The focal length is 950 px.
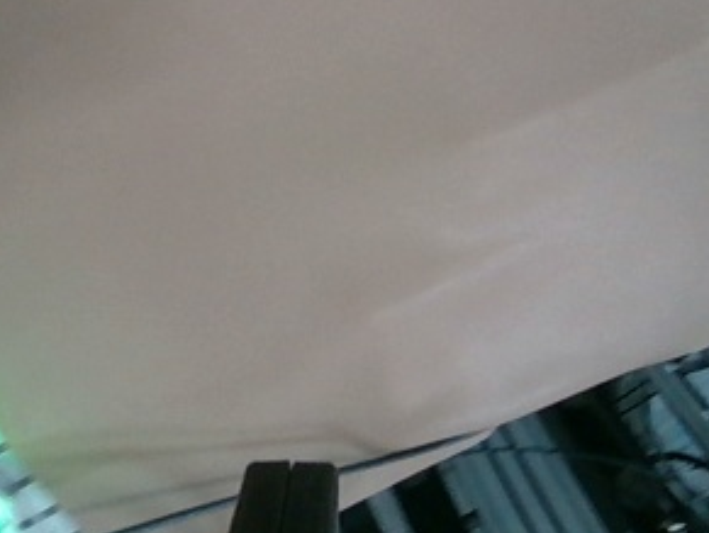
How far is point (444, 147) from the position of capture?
563mm

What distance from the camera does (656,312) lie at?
2.504 ft

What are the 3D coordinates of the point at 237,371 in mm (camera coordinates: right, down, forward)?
(-77, 67, 633)

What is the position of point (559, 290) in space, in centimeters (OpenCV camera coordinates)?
(15.0, 1.7, 69.8)

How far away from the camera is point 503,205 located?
0.62 m

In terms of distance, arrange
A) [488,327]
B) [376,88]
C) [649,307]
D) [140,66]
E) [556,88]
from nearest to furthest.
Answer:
[140,66], [376,88], [556,88], [488,327], [649,307]

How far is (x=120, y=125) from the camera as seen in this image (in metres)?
0.48

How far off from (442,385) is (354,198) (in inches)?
8.55

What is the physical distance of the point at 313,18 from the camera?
473mm

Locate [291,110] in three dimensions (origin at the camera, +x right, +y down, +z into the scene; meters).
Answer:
(-0.034, -0.085, 0.506)

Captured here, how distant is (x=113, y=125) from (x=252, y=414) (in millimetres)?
266

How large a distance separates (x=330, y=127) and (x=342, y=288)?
0.424ft

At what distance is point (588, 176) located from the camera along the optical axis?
62.6 centimetres

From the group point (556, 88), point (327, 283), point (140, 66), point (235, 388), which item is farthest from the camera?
point (235, 388)

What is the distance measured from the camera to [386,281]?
24.65 inches

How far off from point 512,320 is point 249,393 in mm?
198

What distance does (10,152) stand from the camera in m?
0.47

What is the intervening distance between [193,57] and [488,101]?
181 mm

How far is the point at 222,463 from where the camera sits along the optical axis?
69.5cm

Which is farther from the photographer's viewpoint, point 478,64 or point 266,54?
point 478,64

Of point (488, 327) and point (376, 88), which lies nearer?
point (376, 88)

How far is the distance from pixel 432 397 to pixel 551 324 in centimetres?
10.6

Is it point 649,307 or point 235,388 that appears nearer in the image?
point 235,388
